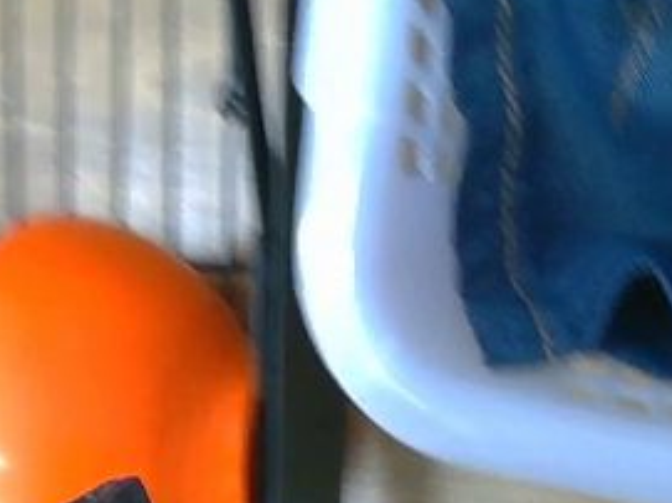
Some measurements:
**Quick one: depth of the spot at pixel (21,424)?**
Maybe 20.4 cm.

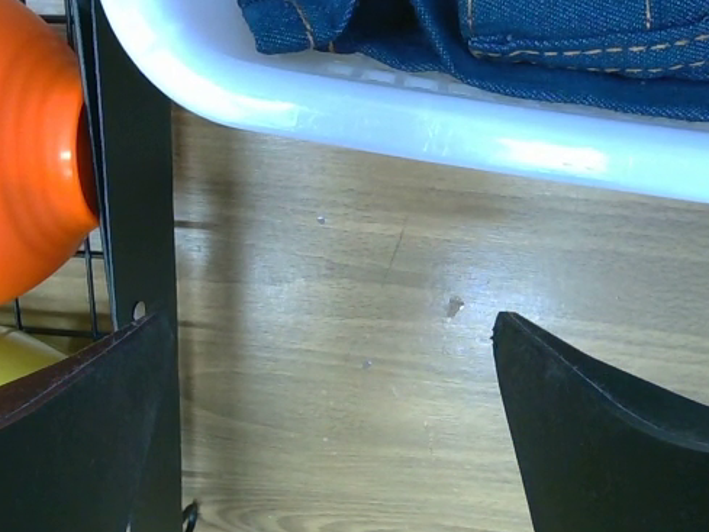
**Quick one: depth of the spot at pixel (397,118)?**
Maybe 12.2 cm.

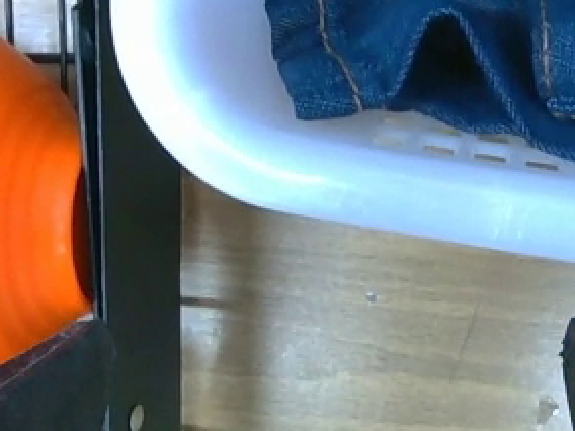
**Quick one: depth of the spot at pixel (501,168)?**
Maybe 14.4 cm.

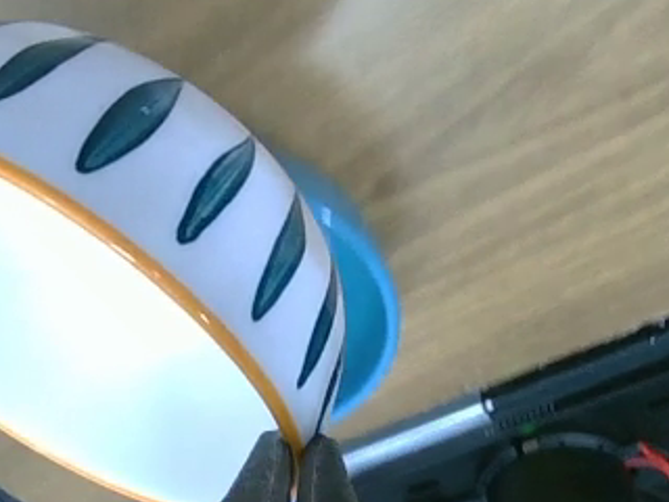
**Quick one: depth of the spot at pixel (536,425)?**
Maybe 34.0 cm.

